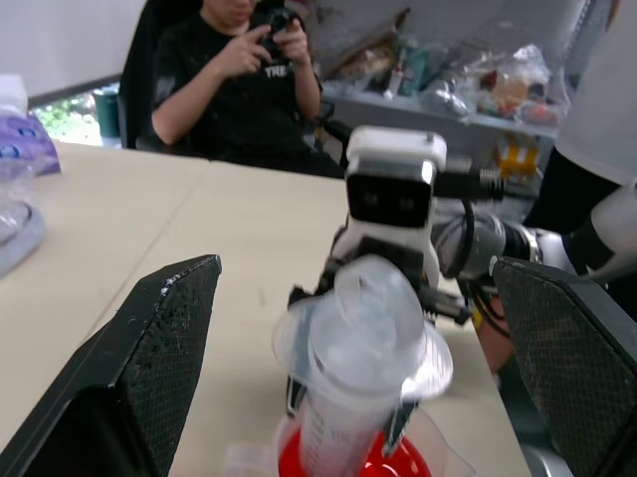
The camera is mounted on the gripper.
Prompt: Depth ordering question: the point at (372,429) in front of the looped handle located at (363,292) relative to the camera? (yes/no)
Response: no

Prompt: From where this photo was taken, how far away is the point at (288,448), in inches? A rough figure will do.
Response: 8 inches

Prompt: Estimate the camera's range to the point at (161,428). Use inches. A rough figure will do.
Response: 3 inches

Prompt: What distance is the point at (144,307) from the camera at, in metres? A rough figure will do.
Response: 0.07 metres

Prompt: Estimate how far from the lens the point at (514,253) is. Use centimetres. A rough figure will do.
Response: 34 centimetres

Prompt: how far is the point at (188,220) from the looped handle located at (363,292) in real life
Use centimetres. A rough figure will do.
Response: 43 centimetres

